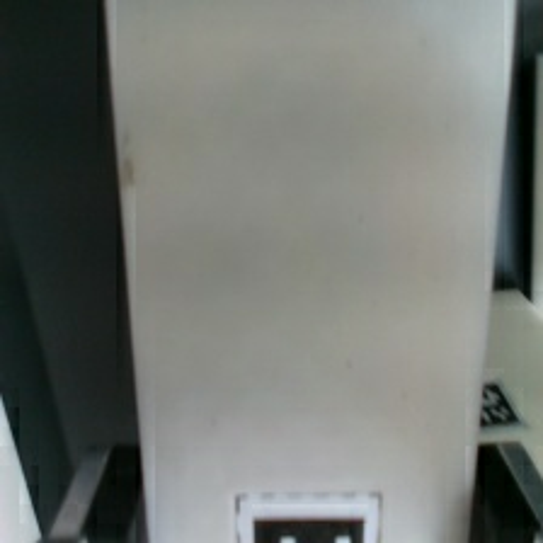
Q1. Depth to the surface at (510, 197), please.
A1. about 9.4 inches

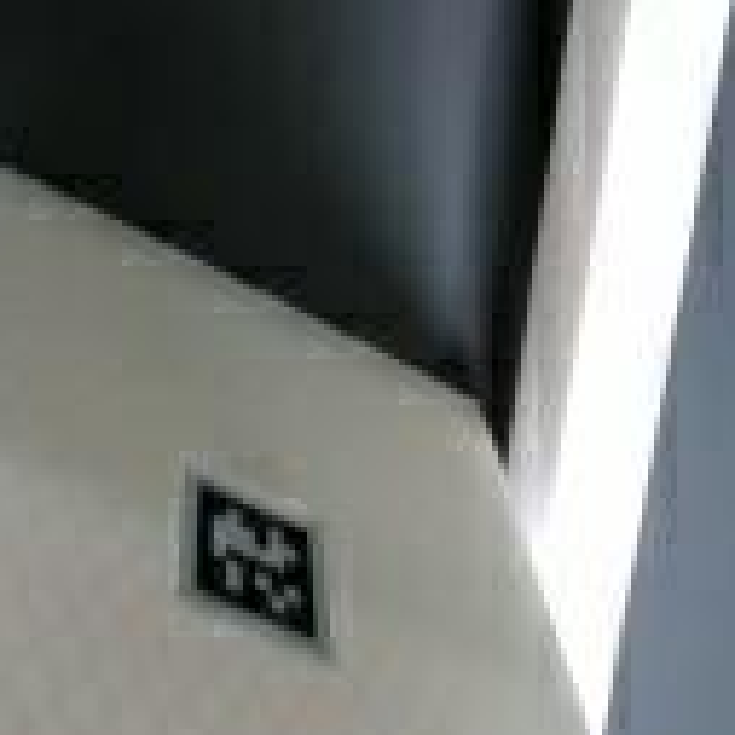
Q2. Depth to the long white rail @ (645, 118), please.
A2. about 7.4 inches

